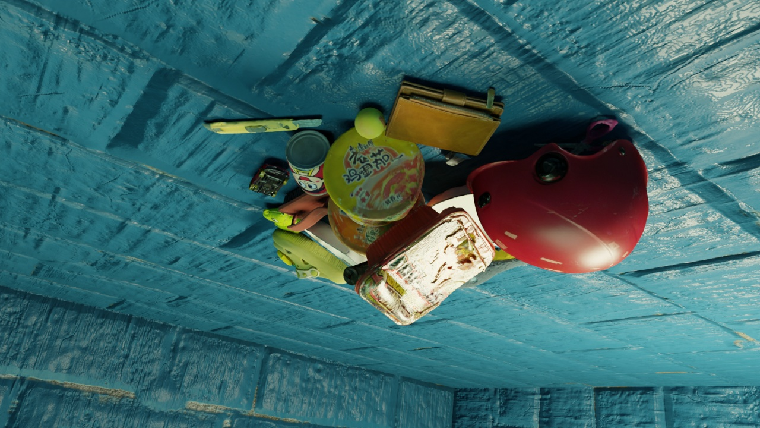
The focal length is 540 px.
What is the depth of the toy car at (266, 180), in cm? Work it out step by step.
Edges: (255, 174), (286, 183)
True size ≈ 5.5 cm
Size in the image = sqrt((286 - 255)^2 + (183 - 174)^2) = 32 px
Depth = focal length * true size / size in the image = 540 * 5.5 / 32 = 92.8 cm
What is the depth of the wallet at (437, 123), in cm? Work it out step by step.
Edges: (394, 102), (498, 125)
True size ≈ 13.5 cm
Size in the image = sqrt((498 - 394)^2 + (125 - 102)^2) = 107 px
Depth = focal length * true size / size in the image = 540 * 13.5 / 107 = 68.1 cm
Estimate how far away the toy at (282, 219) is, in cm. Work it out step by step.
Edges: (263, 211), (296, 223)
True size ≈ 6.9 cm
Size in the image = sqrt((296 - 263)^2 + (223 - 211)^2) = 35 px
Depth = focal length * true size / size in the image = 540 * 6.9 / 35 = 106.5 cm
